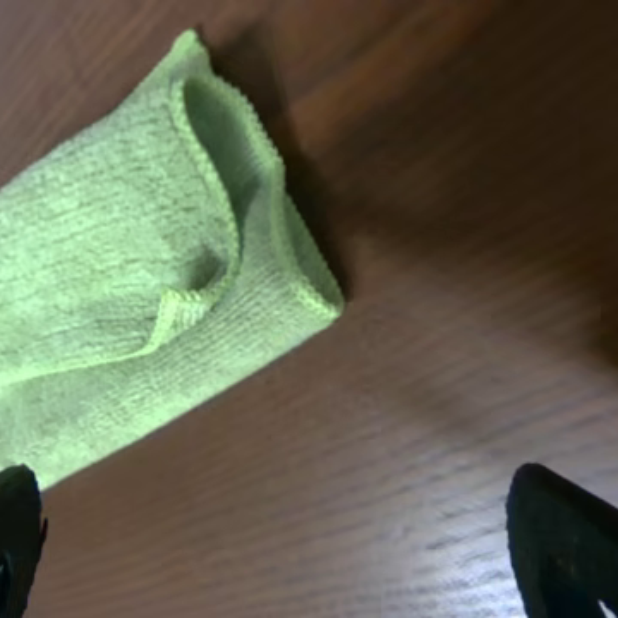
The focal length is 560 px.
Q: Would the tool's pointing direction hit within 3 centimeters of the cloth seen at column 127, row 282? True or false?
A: false
